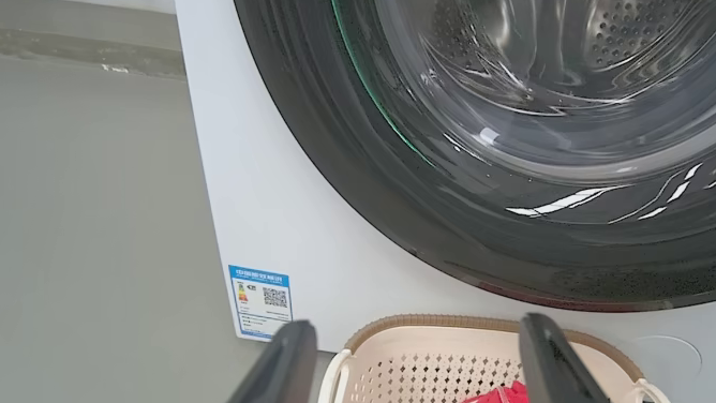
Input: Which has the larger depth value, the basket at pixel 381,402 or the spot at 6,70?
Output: the spot at 6,70
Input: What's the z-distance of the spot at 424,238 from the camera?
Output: 43 centimetres
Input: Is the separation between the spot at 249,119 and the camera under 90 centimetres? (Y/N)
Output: Y
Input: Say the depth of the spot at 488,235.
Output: 42 centimetres
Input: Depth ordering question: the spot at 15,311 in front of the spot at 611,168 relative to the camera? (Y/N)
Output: N
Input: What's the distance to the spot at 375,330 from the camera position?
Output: 49 centimetres
